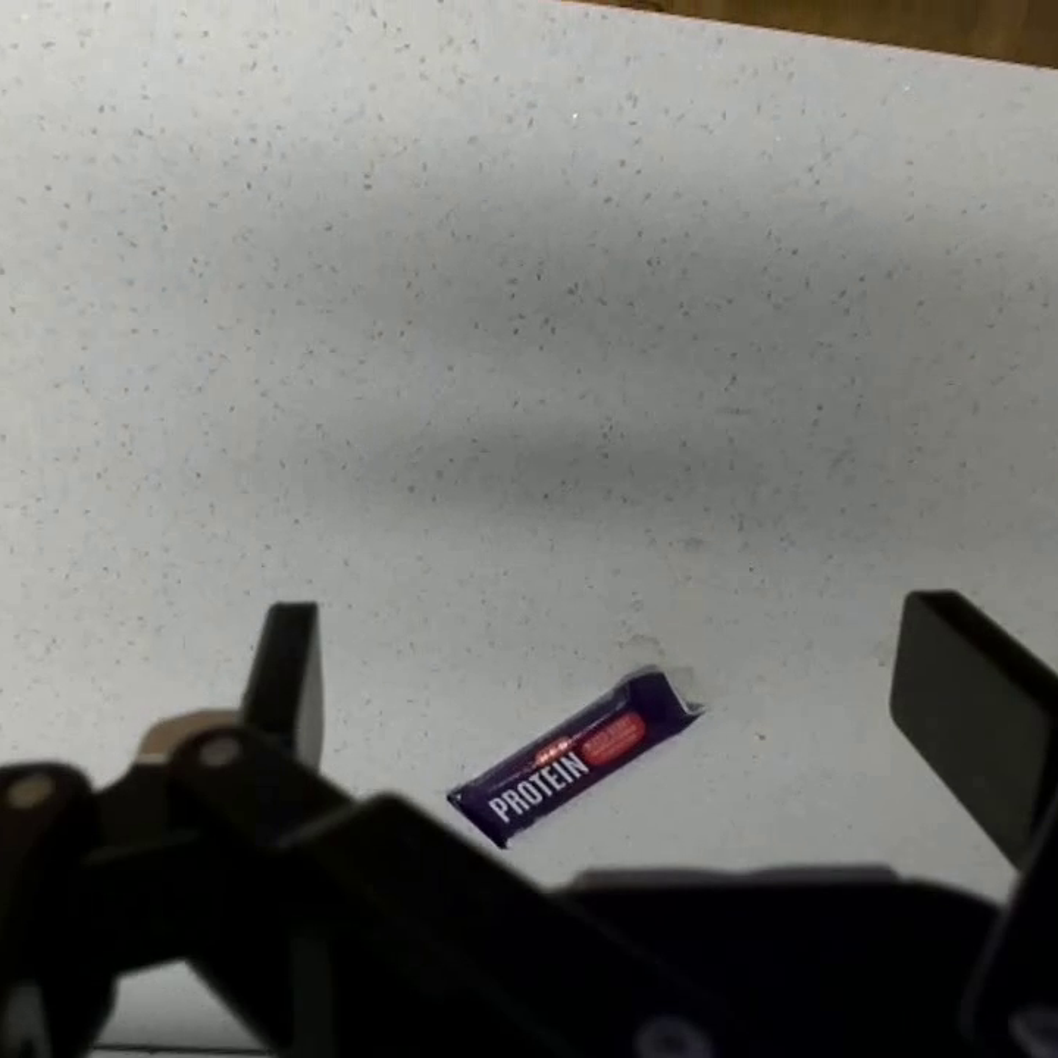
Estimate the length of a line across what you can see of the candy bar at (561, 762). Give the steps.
True size ≈ 13.4 cm
Edges: (472, 822), (673, 690)
Size in pixels = sqrt((673 - 472)^2 + (822 - 690)^2) = 240 px
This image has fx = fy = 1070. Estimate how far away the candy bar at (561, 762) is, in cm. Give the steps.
Depth = focal length * true size / size in pixels = 1070 * 13.4 / 240 = 59.7 cm
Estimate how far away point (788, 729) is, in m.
0.590
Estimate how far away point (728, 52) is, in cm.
42.7
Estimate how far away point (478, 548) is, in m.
0.527
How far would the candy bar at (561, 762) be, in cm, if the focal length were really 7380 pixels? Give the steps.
Depth = focal length * true size / size in pixels = 7380 * 13.4 / 240 = 412.1 cm
